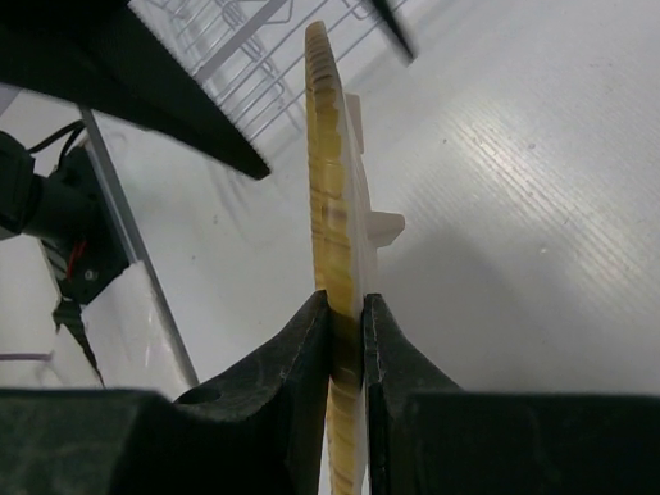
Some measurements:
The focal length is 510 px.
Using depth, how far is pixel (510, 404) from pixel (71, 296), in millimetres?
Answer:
About 600 mm
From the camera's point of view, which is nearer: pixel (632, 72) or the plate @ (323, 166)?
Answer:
The plate @ (323, 166)
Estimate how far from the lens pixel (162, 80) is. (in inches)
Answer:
About 6.4 in
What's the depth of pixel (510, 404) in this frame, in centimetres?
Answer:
About 3.2 cm
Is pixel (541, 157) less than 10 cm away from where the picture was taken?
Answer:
No
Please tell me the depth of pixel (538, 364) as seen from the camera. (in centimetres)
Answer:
About 29.3 cm
